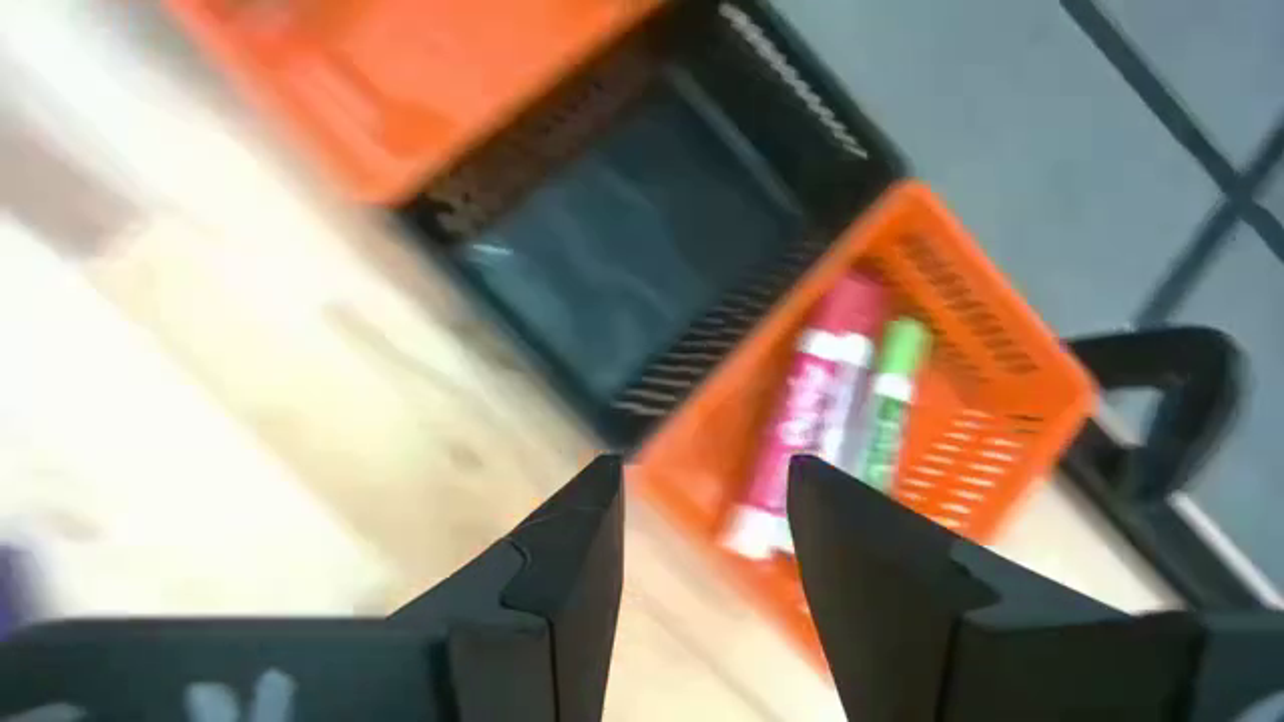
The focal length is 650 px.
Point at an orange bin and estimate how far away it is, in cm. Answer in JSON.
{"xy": [1006, 400], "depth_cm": 27.5}
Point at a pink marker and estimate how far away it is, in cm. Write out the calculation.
Pixel: (835, 347)
Edge pixels: (781, 407), (845, 431)
Size in the image = sqrt((845 - 781)^2 + (431 - 407)^2) = 68 px
Physical size ≈ 2.7 cm
Depth = focal length * physical size / size in the image = 650 * 2.7 / 68 = 25.8 cm
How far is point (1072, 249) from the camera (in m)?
1.385
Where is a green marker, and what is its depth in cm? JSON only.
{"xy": [907, 339], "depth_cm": 27.1}
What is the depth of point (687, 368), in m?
0.236
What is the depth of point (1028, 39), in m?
1.411
